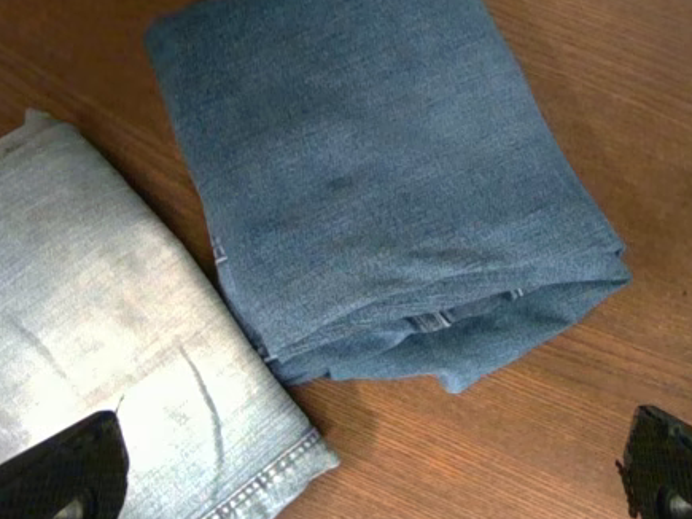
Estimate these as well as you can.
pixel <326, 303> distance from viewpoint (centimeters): 23.3
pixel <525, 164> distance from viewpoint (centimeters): 25.1
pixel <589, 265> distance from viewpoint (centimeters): 24.6
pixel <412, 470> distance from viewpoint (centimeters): 27.9
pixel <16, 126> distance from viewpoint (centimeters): 34.3
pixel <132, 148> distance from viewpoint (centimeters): 33.2
